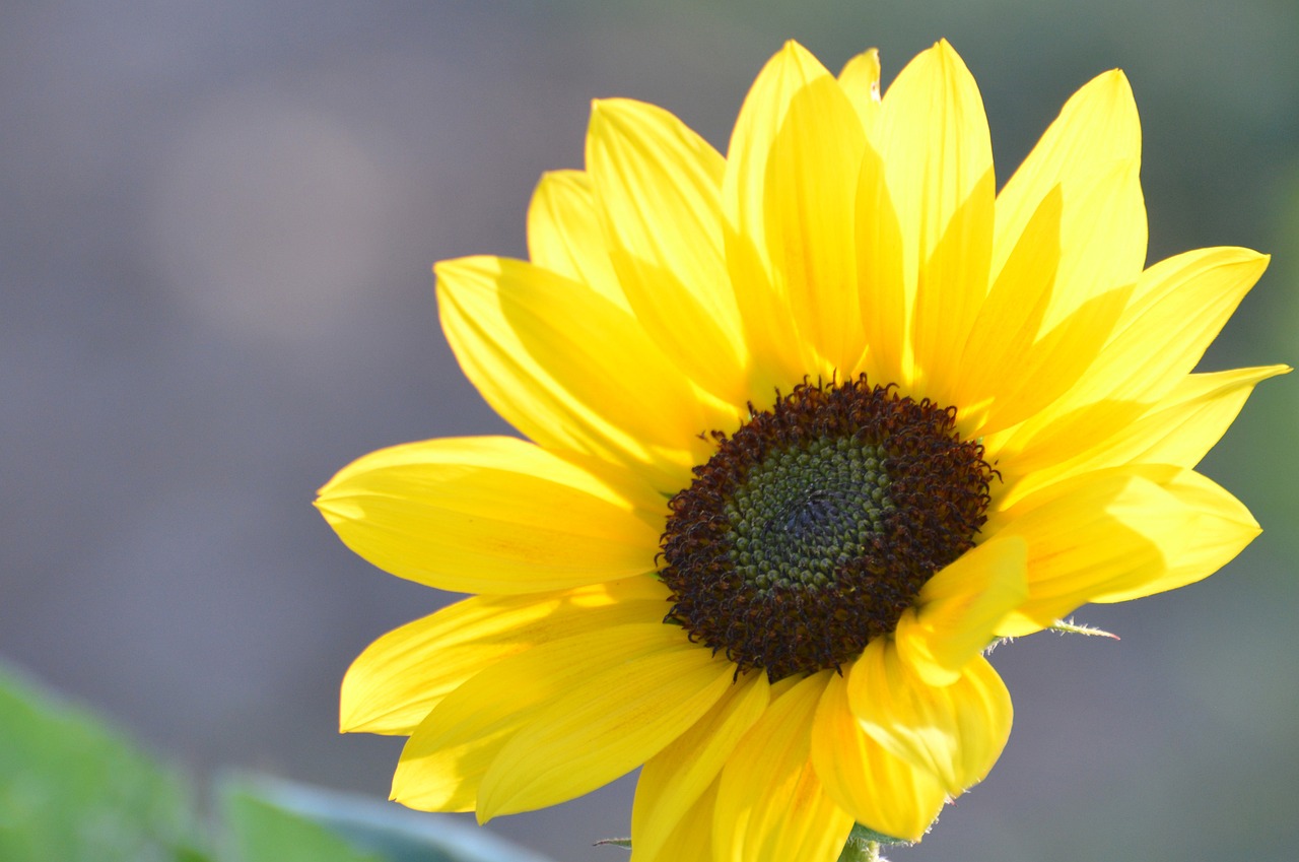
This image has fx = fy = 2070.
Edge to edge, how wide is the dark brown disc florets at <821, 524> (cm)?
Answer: 4.2 cm
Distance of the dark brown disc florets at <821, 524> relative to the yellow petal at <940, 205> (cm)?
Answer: 4.4 cm
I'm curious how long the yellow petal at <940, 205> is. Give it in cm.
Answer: 4.1 cm
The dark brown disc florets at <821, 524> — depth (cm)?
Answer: 25.7 cm
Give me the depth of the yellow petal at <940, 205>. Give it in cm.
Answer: 23.9 cm
